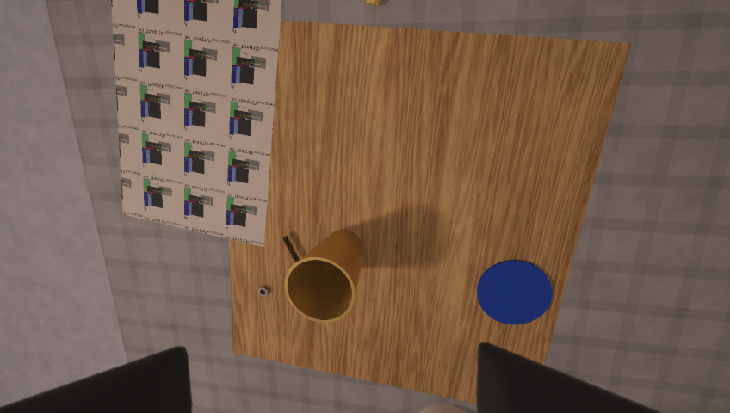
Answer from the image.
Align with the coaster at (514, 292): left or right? Going by the photo, right.
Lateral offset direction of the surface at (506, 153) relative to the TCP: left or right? From what I can see, right.
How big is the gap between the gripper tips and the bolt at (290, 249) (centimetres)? About 42.4 cm.
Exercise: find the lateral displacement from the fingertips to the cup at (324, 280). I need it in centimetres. Just about 4.3 cm to the left.
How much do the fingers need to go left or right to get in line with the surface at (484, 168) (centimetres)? Roughly 13.7 cm to the right for the surface at (484, 168).
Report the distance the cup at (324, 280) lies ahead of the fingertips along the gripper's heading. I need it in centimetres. 37.2 cm in the pointing direction.
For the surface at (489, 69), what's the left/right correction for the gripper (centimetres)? That's 13.3 cm to the right.
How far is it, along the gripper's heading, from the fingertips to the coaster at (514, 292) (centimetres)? 37.0 cm in the pointing direction.
